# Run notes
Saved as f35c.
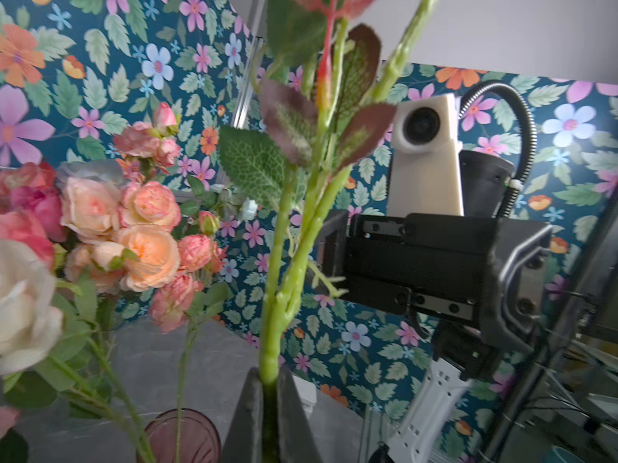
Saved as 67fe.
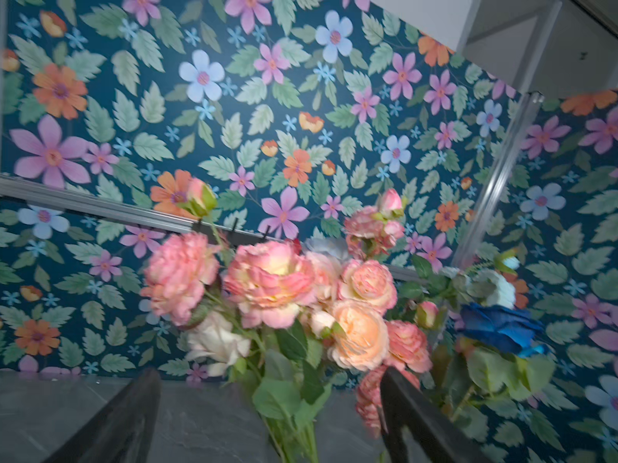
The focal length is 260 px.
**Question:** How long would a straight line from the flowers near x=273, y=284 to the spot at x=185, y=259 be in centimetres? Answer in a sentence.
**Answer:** The distance separating the flowers near x=273, y=284 and the spot at x=185, y=259 is roughly 7.2 cm.

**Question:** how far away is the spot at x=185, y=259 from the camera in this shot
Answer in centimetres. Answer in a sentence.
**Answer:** Along the camera's viewing axis, the spot at x=185, y=259 is 18.9 cm out.

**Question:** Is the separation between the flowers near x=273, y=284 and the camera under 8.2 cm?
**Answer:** no

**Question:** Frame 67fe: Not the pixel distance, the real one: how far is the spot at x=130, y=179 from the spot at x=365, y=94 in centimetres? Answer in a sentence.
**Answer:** A straight line from the spot at x=130, y=179 to the spot at x=365, y=94 would be 56.9 cm long.

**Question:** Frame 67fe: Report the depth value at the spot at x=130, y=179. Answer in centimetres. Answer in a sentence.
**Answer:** The camera sees the spot at x=130, y=179 at a depth of 50.9 cm.

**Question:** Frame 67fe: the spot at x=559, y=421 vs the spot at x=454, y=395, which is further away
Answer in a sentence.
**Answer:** Checking the spot at x=559, y=421 against the spot at x=454, y=395, the farther from the camera turns out to be the spot at x=559, y=421.

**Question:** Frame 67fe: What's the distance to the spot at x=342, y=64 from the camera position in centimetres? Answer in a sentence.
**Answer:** The spot at x=342, y=64 lies at roughly 60.5 cm from the camera.

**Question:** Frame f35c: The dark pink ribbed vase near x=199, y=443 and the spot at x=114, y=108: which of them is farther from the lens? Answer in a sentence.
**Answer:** Of the two, the dark pink ribbed vase near x=199, y=443 and the spot at x=114, y=108, the farther is the spot at x=114, y=108.

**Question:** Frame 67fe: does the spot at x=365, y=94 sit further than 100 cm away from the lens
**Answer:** no

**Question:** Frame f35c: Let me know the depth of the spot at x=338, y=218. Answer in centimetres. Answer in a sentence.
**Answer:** Seen from the camera, the spot at x=338, y=218 lies at a depth of 20.9 cm.

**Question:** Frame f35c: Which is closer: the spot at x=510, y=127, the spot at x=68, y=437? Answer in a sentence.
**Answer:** Comparing the spot at x=510, y=127 and the spot at x=68, y=437, the smaller distance from the camera belongs to the spot at x=68, y=437.

